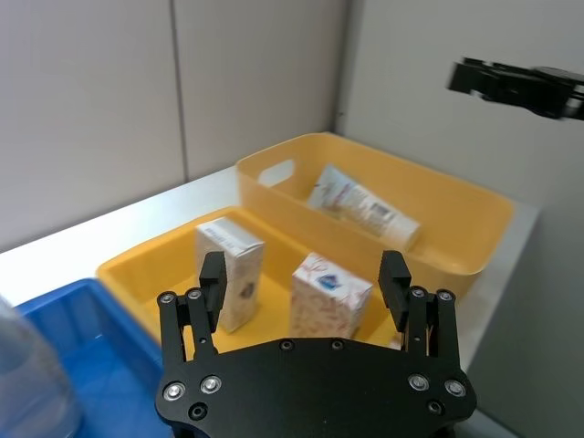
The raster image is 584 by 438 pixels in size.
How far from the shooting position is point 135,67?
43.8cm

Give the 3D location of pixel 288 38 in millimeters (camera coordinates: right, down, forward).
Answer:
(-5, -338, 667)

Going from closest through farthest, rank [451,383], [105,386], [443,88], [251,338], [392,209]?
1. [451,383]
2. [105,386]
3. [251,338]
4. [392,209]
5. [443,88]

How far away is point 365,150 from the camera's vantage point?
0.52 meters

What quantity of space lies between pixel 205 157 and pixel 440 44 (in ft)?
1.59

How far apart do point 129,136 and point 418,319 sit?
0.46 meters

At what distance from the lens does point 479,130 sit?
68.1 centimetres

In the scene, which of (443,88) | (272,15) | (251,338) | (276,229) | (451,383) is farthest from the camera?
(443,88)

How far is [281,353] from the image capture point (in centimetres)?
12.5

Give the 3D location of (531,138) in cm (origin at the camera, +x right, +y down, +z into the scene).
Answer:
(42.2, -14.3, 62.5)

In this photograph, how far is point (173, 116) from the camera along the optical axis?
0.53 meters

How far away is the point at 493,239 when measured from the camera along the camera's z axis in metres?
0.41

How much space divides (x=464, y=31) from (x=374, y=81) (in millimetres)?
207

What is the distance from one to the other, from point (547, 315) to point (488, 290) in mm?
393

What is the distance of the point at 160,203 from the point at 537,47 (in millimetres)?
651

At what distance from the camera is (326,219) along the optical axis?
35.5 cm

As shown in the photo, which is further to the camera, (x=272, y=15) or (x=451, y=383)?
(x=272, y=15)

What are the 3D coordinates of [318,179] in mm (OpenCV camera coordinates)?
(43, -63, 562)

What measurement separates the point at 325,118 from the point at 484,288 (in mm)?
588

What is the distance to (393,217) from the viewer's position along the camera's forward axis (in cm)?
50.2

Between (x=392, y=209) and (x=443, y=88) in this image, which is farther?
(x=443, y=88)

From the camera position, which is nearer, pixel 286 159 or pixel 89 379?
pixel 89 379

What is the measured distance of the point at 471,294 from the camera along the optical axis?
0.46 metres
